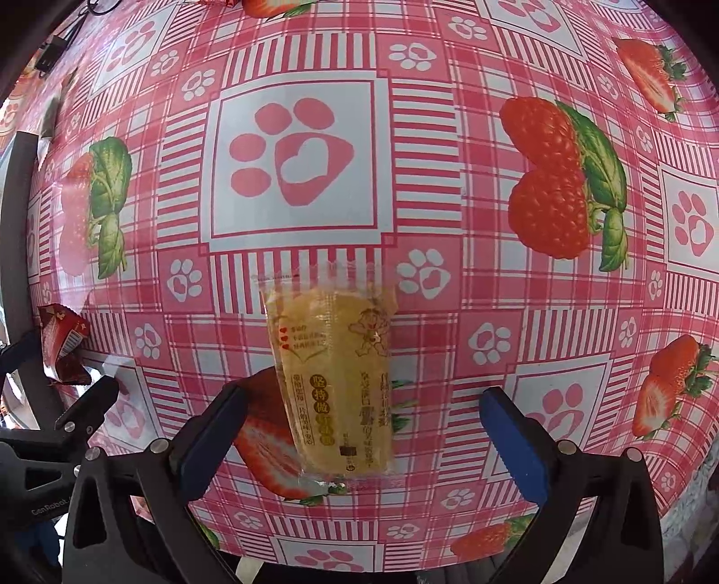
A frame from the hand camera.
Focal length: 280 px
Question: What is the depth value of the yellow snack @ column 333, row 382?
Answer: ~0.101 m

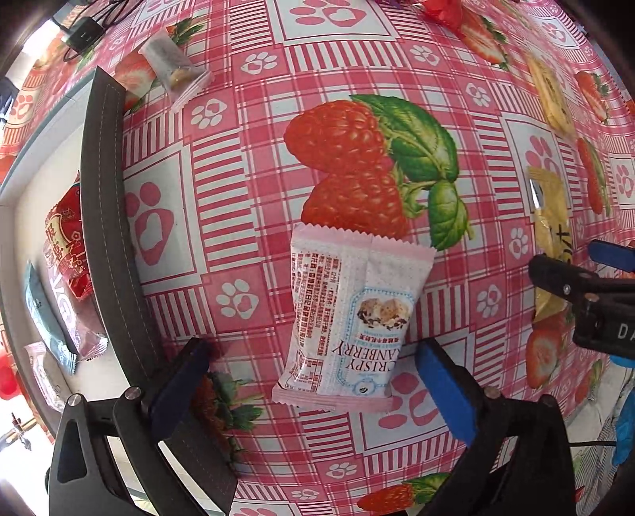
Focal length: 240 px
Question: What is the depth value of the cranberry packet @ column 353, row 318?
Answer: ~0.120 m

